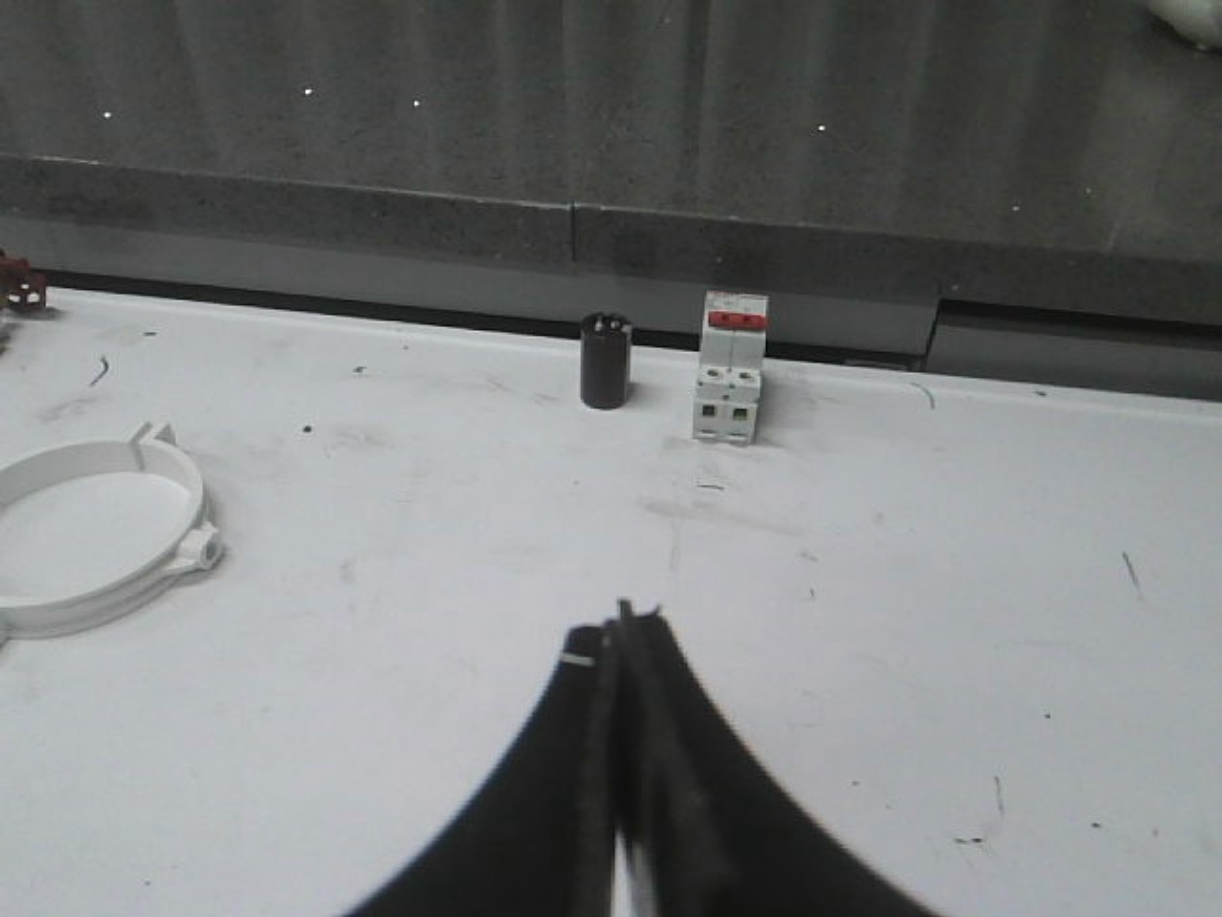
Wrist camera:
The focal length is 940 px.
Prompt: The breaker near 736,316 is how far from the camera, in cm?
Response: The breaker near 736,316 has a depth from the camera of 50.8 centimeters.

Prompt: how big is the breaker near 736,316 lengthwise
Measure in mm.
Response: Measured along its longest side, the breaker near 736,316 is about 83 millimeters.

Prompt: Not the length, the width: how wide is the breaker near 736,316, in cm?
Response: To grasp the breaker near 736,316, the gripper must open about 3.4 centimeters.

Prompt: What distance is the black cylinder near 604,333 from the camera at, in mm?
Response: In this image, the depth of the black cylinder near 604,333 is roughly 532 millimeters.

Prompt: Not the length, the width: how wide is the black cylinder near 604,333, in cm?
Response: The black cylinder near 604,333 is approximately 2.8 centimeters in width.

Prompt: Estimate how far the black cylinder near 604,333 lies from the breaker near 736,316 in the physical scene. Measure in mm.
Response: Between the breaker near 736,316 and the black cylinder near 604,333, the distance is 76 millimeters.

